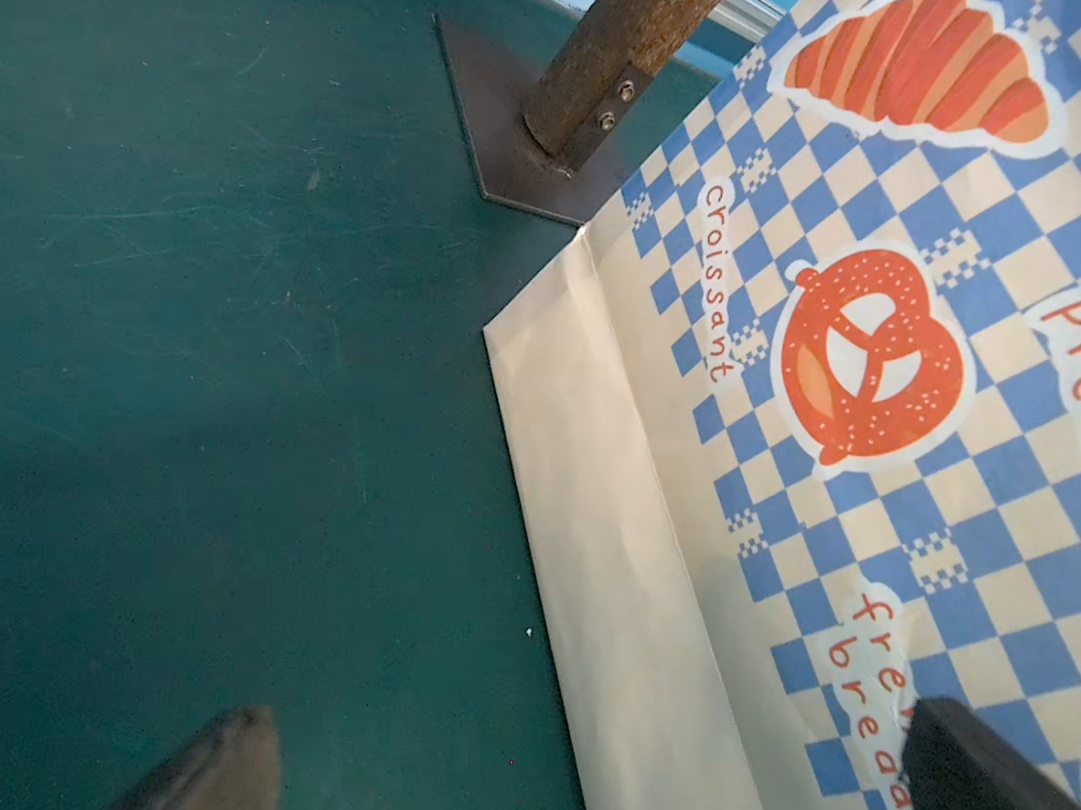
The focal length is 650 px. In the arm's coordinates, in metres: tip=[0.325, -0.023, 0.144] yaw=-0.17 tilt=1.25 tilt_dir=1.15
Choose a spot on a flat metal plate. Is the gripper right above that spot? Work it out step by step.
Flat metal plate: pixel (493, 131)
Where the gripper would land: (304, 800)
Error right in the picture: about 0.022 m
Error up in the picture: about 0.300 m
Picture right, in the arm's axes = (cos(yaw), sin(yaw)) = (cos(-0.17), sin(-0.17)) = (0.986, -0.169)
Picture up, in the arm's axes = (-sin(yaw), cos(yaw)) = (0.169, 0.986)
Move = error right * picture right + error up * picture up = 0.022 * (0.986, -0.169) + 0.300 * (0.169, 0.986) = (0.072, 0.292) m
Goal = tip + move = (0.325, -0.023) + (0.072, 0.292) = (0.397, 0.269) m
Length of the move = sqrt(0.072^2 + 0.292^2) = 0.301 m
Lined up (within 0.02 m)? 0.301 >= 0.02, so no
